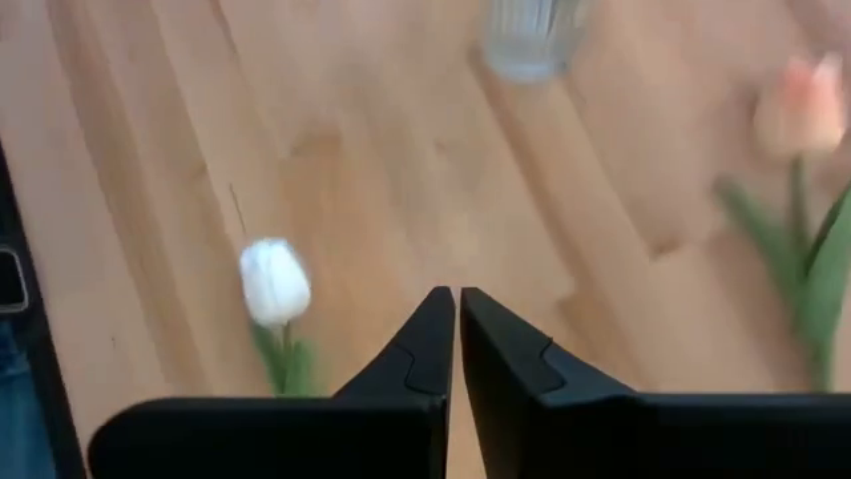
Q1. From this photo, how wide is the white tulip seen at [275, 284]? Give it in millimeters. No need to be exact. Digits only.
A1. 34

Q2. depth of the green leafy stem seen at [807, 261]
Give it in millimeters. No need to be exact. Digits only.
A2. 209

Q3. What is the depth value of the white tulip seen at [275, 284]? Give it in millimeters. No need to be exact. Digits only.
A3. 229

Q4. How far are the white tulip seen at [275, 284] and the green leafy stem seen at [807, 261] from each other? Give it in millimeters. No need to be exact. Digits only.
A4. 269

